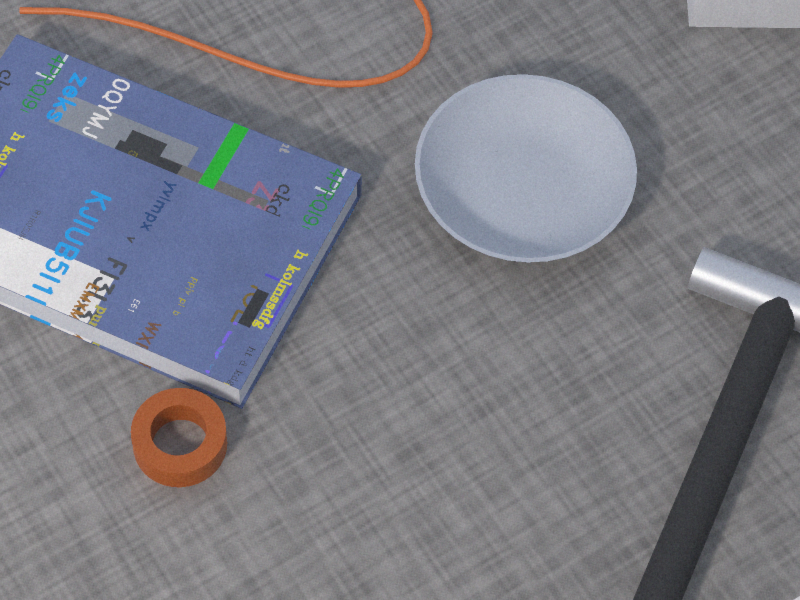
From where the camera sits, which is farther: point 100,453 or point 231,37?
point 231,37

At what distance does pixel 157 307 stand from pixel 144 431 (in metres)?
0.08

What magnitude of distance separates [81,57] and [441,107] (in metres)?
0.23

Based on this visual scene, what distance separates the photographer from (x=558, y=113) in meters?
1.45

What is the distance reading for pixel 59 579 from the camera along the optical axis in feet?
4.26

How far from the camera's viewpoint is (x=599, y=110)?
4.704ft

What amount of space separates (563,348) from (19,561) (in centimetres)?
34.1

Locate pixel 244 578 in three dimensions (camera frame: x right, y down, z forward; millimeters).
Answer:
(-87, 156, 1302)

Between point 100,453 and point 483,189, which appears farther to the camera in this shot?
point 483,189

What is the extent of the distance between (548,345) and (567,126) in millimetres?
151

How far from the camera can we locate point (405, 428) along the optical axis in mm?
1350

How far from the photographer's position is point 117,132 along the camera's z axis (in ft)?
4.64

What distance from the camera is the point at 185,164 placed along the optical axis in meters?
1.41

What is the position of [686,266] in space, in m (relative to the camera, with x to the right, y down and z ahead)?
(0.174, -0.020, 1.409)

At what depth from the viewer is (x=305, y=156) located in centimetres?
141.0

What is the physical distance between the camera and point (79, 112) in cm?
142.2
